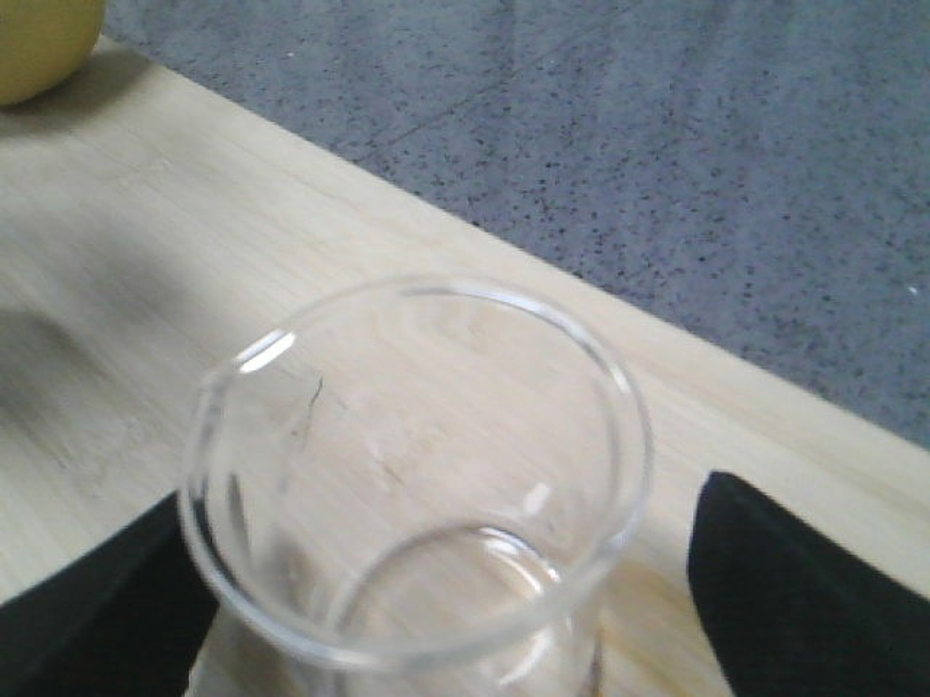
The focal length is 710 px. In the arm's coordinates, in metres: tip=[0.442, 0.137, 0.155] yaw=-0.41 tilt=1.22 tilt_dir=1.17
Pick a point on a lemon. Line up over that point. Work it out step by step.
Lemon: pixel (47, 35)
Going straight down, the gripper lands at: (478, 570)
Offset right in the image ≈ -0.140 m
Offset up in the image ≈ 0.190 m
Image right, in the arm's axes = (cos(yaw), sin(yaw)) = (cos(-0.41), sin(-0.41)) = (0.917, -0.399)
Image up, in the arm's axes = (-sin(yaw), cos(yaw)) = (0.399, 0.917)
Move = offset right × image right + offset up × image up = -0.140 × (0.917, -0.399) + 0.190 × (0.399, 0.917) = (-0.053, 0.230) m
Target = tip + move = (0.442, 0.137) + (-0.053, 0.230) = (0.389, 0.367) m
Distance to move = √((-0.053)² + 0.230²) = 0.236 m
Already lined up (within 0.02 m)? 0.236 ≥ 0.02, so no
